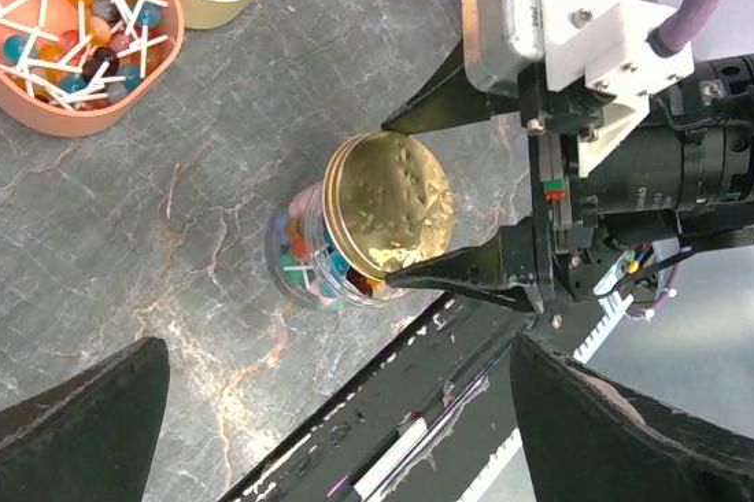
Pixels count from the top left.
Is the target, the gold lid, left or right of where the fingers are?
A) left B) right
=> B
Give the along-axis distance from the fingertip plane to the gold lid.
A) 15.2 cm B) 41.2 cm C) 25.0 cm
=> A
